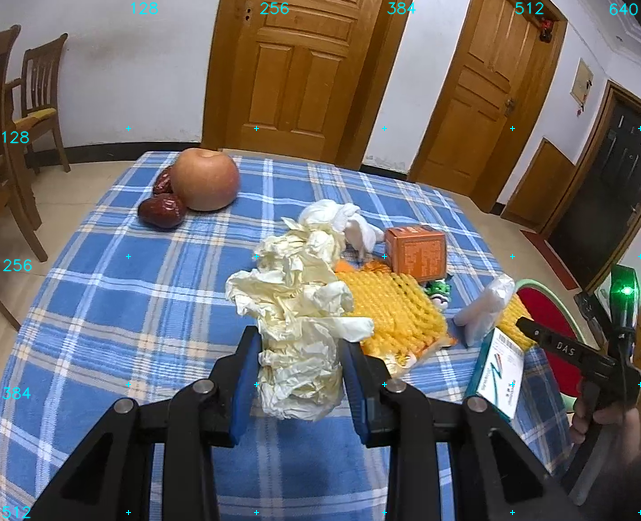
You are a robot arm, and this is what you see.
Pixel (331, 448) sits 0.14 m from the camera.
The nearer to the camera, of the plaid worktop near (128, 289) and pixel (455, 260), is the plaid worktop near (128, 289).
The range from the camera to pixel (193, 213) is 0.27 m.
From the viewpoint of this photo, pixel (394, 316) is 0.19 m away.
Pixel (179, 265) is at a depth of 0.22 m.
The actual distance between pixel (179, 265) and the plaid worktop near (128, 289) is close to 0.05 m.
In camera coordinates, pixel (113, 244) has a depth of 0.21 m.
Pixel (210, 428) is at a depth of 0.06 m.
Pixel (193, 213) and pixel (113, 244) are 0.09 m apart.
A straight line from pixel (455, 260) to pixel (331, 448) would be 0.27 m long.
